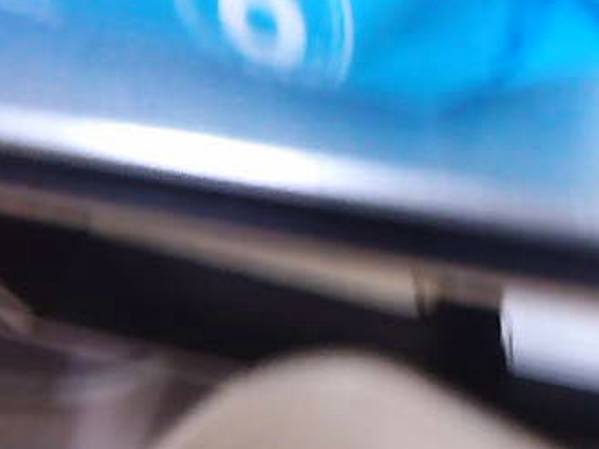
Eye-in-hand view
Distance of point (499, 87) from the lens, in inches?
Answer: 4.3 in
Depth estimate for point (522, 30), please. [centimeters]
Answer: 10.3 cm
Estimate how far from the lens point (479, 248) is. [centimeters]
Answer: 11.7 cm
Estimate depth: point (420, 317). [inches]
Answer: 7.3 in
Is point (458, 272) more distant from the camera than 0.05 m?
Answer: Yes
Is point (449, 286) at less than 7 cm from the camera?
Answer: No
